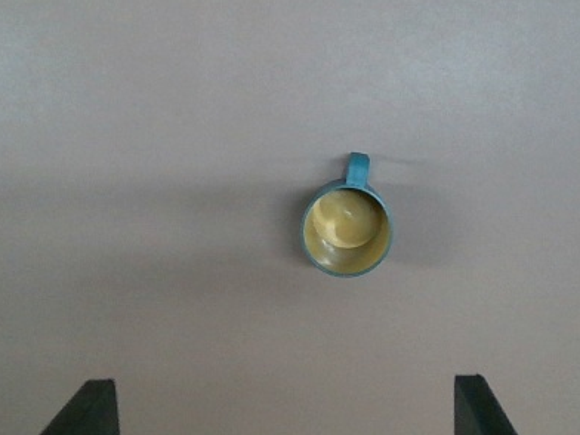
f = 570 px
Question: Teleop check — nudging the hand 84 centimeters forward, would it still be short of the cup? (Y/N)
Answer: N

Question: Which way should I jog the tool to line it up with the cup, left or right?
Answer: right

